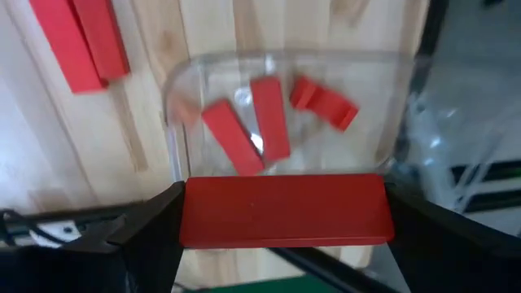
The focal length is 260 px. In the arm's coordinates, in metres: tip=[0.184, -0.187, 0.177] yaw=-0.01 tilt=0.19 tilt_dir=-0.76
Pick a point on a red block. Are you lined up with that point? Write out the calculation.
Red block: pixel (284, 209)
Where the gripper would land: (287, 194)
Gap right in the picture ≈ -0.004 m
Gap up in the picture ≈ 0.005 m (as if seen from straight overhead; perspective puts the point's pixel below the landing spot)
Picture right, in the arm's axes = (cos(yaw), sin(yaw)) = (cos(-0.01), sin(-0.01)) = (1.000, -0.010)
Picture up, in the arm's axes = (-sin(yaw), cos(yaw)) = (0.010, 1.000)
Move = gap right · picture right + gap up · picture up = -0.004 · (1.000, -0.010) + 0.005 · (0.010, 1.000) = (-0.004, 0.005) m
Goal = tip + move = (0.184, -0.187) + (-0.004, 0.005) = (0.180, -0.182) m
Distance to move = √((-0.004)² + 0.005²) = 0.006 m
Lined up (within 0.02 m)? 0.006 < 0.02, so yes
